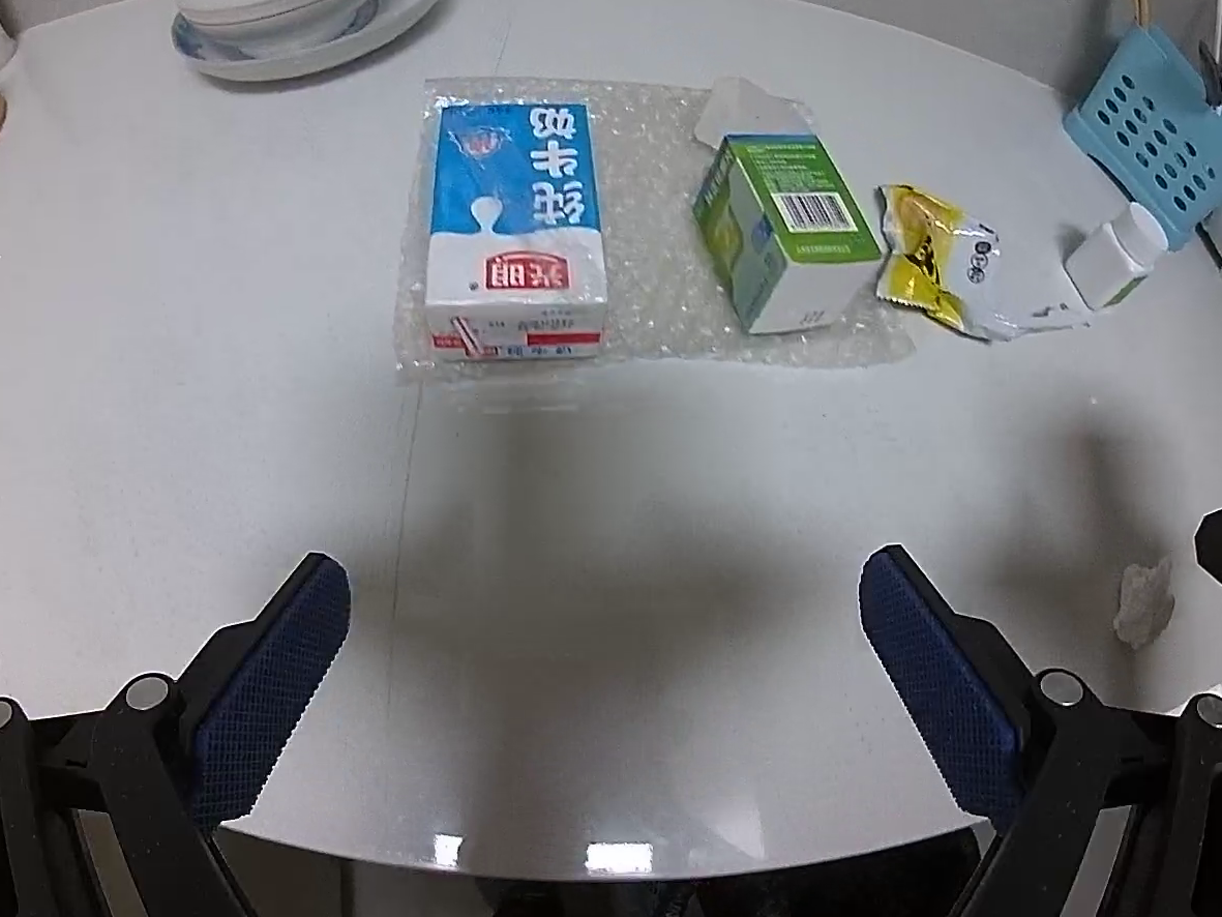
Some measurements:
Q: How wide is the blue milk carton from the gripper's point of view?
A: 6.3 centimetres.
Q: Can you tell me whether the yellow wrapper or the white counter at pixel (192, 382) is closer to the camera?
A: The white counter.
Q: Let me know the depth of the green box.
A: 23.1 centimetres.
